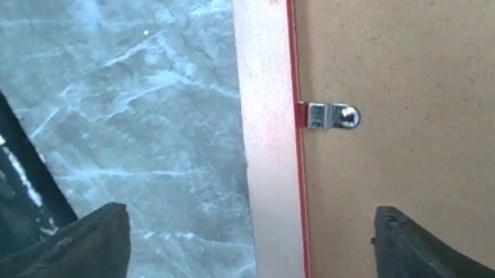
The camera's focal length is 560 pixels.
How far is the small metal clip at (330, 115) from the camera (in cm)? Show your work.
Actual size: about 1.6 cm
Edge pixels: (305, 115), (359, 115)
Size in the image = 359 - 305 = 54 px
Depth = focal length * actual size / size in the image = 560 * 1.6 / 54 = 16.6 cm
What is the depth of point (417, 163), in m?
0.170
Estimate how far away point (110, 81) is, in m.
0.194
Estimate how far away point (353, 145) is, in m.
0.173
